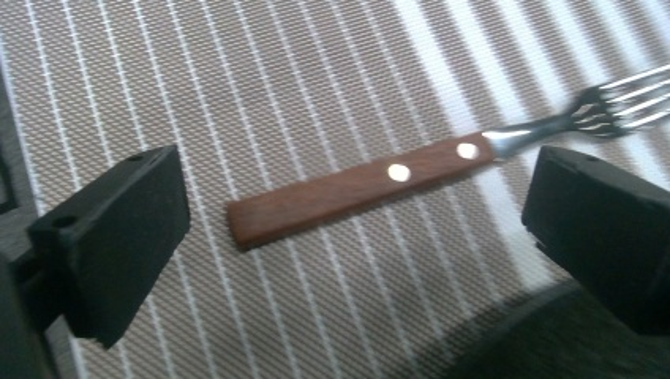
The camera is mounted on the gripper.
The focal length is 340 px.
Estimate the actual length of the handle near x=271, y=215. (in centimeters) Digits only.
9.8
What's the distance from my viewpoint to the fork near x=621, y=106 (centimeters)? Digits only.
14.6
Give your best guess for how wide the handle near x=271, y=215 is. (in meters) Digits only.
0.014
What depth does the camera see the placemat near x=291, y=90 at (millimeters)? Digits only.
132
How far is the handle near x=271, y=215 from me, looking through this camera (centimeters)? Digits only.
11.5
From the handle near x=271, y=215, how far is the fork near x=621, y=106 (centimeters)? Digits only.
15.4
